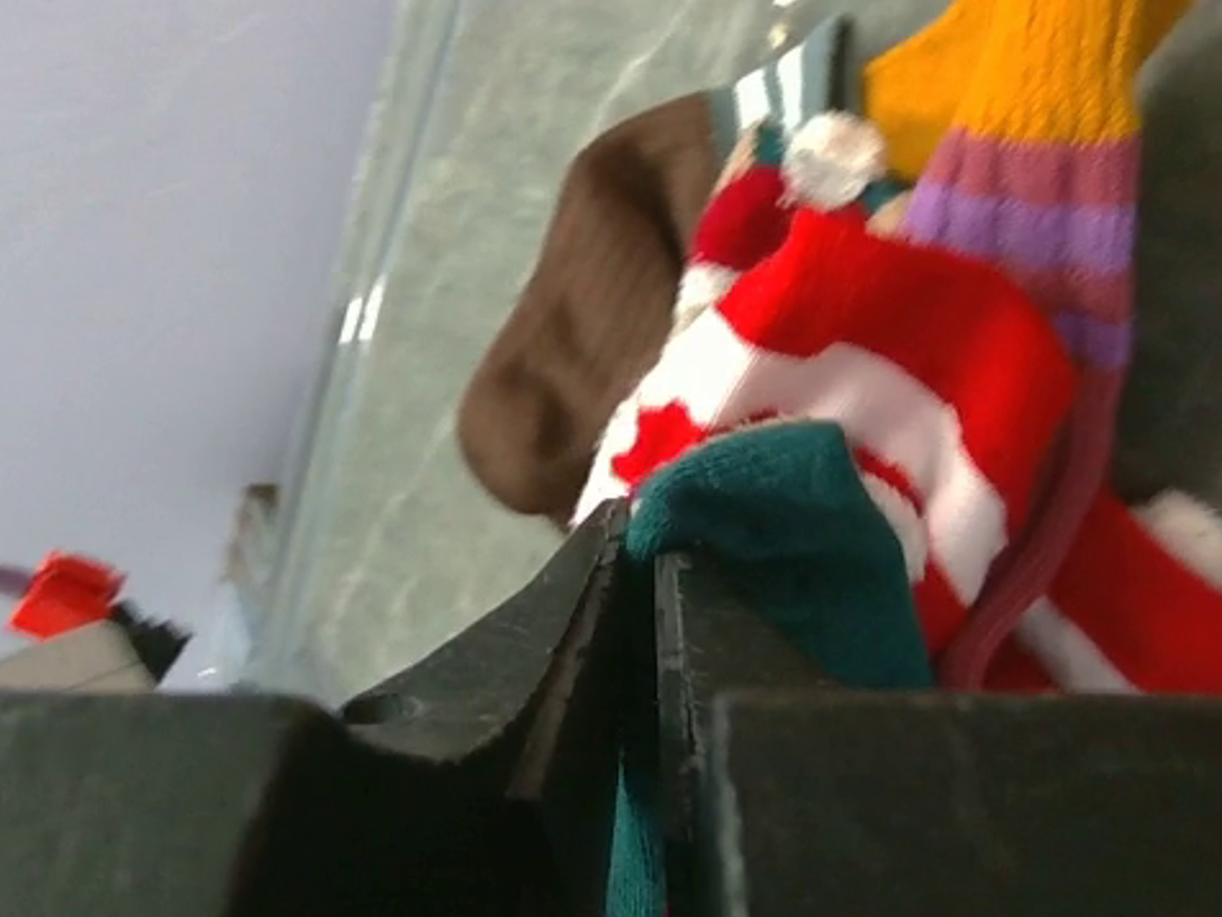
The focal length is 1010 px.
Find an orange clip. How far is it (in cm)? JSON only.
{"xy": [70, 597], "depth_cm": 23.4}
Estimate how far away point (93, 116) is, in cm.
52.5
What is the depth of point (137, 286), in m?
0.573
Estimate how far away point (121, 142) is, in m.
0.537
